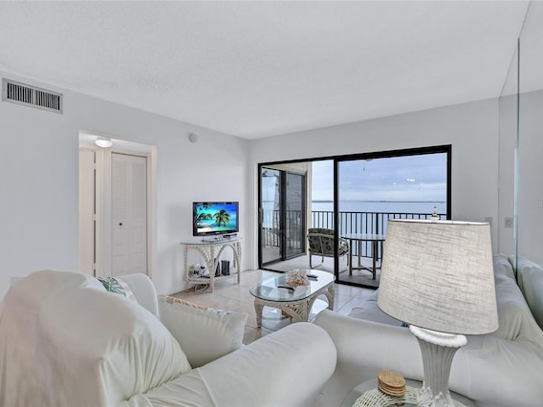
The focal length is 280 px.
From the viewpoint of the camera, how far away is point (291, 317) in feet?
9.86

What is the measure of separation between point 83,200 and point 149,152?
120cm

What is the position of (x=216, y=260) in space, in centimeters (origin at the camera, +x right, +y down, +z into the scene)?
(-81, 83, 408)

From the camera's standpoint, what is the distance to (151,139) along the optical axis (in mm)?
3653

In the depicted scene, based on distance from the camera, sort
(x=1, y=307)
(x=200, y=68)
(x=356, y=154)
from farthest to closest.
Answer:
(x=356, y=154) > (x=200, y=68) > (x=1, y=307)

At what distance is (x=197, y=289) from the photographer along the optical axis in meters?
4.10

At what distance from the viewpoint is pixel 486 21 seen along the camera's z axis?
6.14 feet

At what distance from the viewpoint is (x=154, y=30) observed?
74.7 inches

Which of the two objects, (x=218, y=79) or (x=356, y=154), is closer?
(x=218, y=79)

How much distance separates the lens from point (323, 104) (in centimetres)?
341

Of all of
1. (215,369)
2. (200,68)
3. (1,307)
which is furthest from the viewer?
(200,68)

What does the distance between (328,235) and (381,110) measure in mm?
2059

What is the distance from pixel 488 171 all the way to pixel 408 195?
941 millimetres

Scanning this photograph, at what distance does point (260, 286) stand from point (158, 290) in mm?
1663

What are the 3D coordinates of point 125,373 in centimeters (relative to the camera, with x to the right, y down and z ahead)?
(-39, 46, 75)

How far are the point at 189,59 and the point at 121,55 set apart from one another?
532 millimetres

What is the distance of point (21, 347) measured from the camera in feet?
3.28

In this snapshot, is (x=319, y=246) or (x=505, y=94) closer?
(x=505, y=94)

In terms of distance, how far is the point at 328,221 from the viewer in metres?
6.14

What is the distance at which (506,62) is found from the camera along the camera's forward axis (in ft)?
7.94

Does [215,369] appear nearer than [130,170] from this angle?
Yes

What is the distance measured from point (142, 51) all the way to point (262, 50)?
929 mm

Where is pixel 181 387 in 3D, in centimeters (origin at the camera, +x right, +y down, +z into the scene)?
(-27, 55, 83)
